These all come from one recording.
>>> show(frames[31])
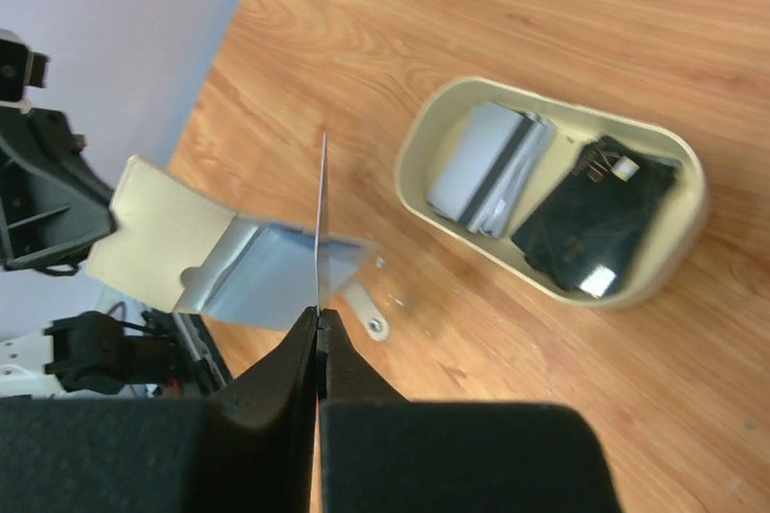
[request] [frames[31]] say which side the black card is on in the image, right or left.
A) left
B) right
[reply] B
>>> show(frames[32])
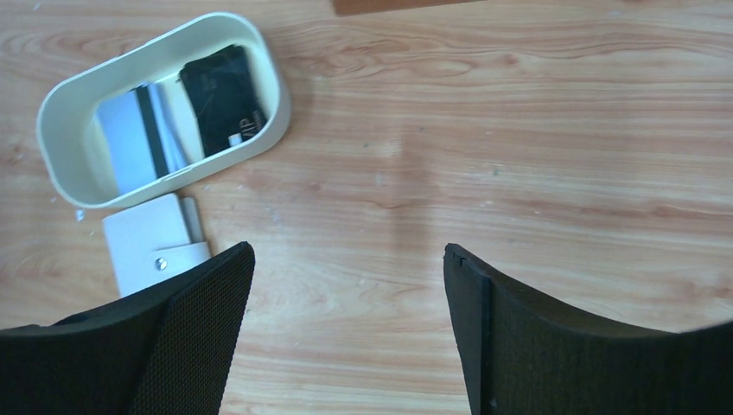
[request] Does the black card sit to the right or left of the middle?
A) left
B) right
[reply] A
